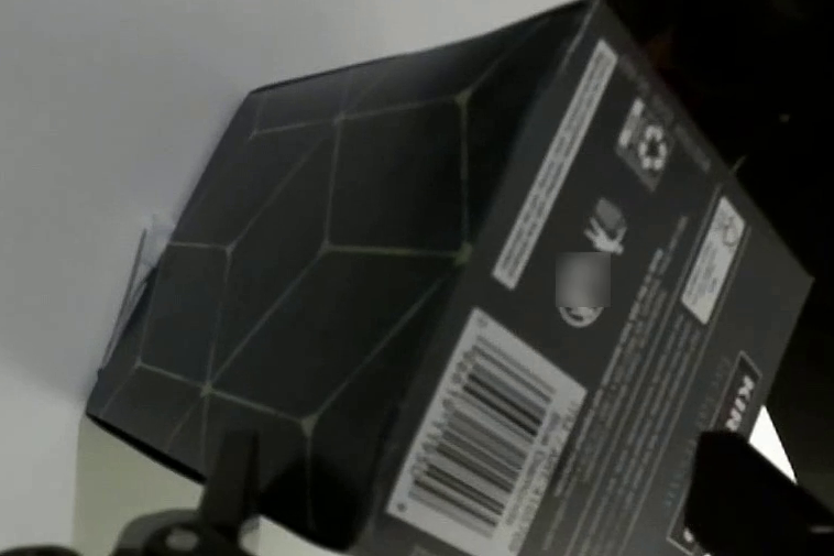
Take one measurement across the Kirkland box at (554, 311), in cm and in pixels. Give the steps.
True span ≈ 16.7 cm
Opposite edges: (207, 168), (762, 397)
Span in pixels = √((762 - 207)² + (397 - 168)²) = 600 px
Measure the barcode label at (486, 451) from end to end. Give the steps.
True span ≈ 4.2 cm
Opposite edges: (446, 541), (532, 348)
Span in pixels = √((532 - 446)² + (541 - 348)²) = 211 px
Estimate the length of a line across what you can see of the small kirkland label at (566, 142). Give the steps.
True span ≈ 5.2 cm
Opposite edges: (502, 283), (610, 46)
Span in pixels = √((610 - 502)² + (283 - 46)²) = 260 px
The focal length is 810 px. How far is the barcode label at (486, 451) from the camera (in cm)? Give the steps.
Depth = focal length × true span / span in pixels = 810 × 4.2 / 211 = 16.1 cm
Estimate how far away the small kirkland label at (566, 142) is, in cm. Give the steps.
Depth = focal length × true span / span in pixels = 810 × 5.2 / 260 = 16.2 cm
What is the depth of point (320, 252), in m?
0.182
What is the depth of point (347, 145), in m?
0.193
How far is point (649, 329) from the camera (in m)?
0.180
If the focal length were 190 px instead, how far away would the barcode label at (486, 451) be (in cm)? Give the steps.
Depth = focal length × true span / span in pixels = 190 × 4.2 / 211 = 3.8 cm
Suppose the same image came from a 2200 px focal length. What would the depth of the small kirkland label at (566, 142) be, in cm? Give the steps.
Depth = focal length × true span / span in pixels = 2200 × 5.2 / 260 = 44.0 cm
